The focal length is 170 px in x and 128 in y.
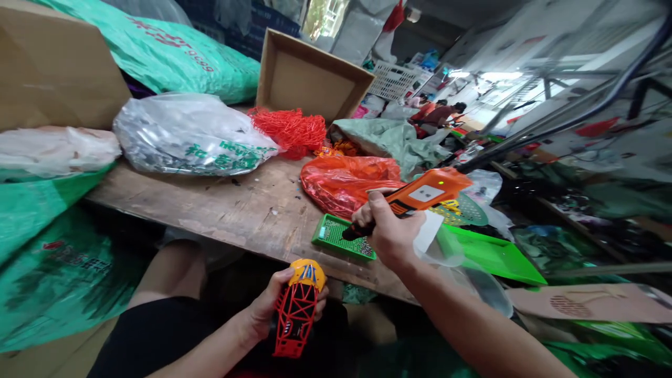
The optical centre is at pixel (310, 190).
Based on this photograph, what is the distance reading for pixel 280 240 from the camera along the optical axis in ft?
1.11

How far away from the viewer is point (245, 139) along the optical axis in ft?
1.39

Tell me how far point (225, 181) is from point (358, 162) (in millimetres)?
352

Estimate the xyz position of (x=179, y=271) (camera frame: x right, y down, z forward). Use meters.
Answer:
(-0.299, 0.246, 0.380)

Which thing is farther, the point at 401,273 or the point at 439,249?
the point at 439,249

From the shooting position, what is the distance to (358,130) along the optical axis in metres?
0.58

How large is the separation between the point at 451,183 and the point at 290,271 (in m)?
0.27

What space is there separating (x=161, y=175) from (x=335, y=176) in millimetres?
389

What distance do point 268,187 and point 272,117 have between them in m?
0.26

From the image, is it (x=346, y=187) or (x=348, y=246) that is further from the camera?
(x=346, y=187)

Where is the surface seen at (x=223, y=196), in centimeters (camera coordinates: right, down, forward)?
(-19.3, 2.1, 37.2)

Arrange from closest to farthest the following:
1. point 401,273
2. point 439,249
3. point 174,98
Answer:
point 401,273 → point 174,98 → point 439,249

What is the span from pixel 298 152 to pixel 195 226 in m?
0.40

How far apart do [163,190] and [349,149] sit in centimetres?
62.3

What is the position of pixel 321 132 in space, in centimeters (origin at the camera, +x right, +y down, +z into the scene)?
(3.7, -25.7, 56.1)

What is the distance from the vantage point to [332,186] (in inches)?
17.78

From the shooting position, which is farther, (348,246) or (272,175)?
(272,175)

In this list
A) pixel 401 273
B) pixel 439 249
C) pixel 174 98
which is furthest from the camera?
pixel 439 249

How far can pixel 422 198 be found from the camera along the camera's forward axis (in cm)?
18.0

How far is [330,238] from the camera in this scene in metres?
0.37

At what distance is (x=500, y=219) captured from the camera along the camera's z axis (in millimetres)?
692

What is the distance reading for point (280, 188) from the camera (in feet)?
1.49

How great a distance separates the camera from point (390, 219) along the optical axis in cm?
20.1
